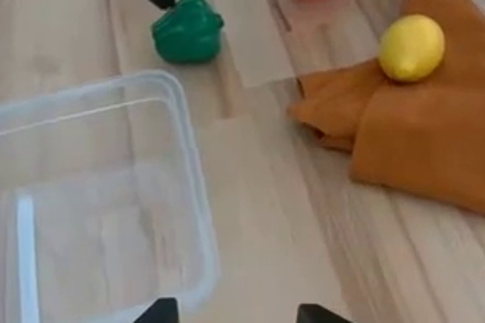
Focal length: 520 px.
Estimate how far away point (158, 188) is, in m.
0.376
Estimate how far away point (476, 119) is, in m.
0.315
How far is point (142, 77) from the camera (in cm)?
33.7
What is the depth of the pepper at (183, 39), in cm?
40.3
